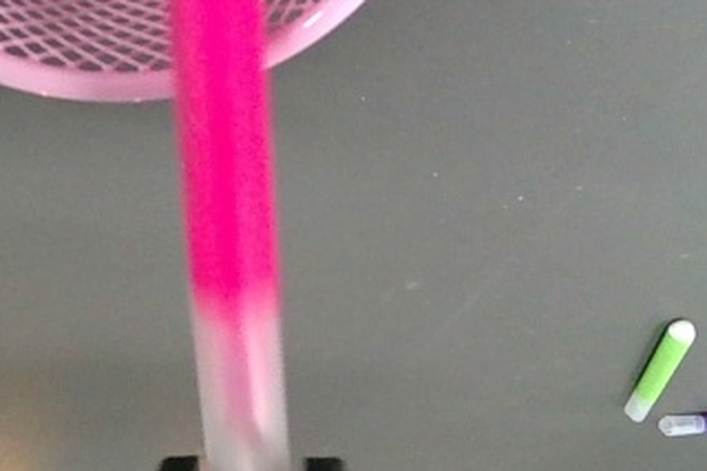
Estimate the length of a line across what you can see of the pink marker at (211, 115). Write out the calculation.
Real size ≈ 1.3 cm
Endpoints: (177, 118), (270, 111)
Apparent size = sqrt((270 - 177)^2 + (118 - 111)^2) = 93 px
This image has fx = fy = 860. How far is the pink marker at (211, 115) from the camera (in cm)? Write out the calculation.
Depth = focal length * real size / apparent size = 860 * 1.3 / 93 = 12.0 cm
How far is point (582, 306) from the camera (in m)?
0.476
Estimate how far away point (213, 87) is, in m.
0.117
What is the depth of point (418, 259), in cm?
39.9
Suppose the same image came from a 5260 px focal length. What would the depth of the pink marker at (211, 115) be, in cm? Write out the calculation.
Depth = focal length * real size / apparent size = 5260 * 1.3 / 93 = 73.5 cm
